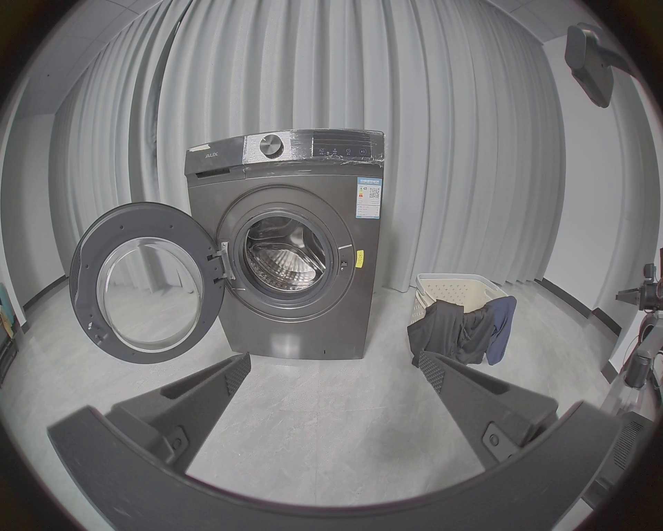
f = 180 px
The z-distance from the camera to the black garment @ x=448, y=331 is 0.496 metres.
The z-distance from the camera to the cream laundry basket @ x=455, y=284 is 0.738 metres.
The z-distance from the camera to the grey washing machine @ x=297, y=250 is 0.812 metres.
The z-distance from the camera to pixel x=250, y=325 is 0.640 metres.
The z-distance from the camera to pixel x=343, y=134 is 0.396 metres.
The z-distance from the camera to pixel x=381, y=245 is 1.082 metres.
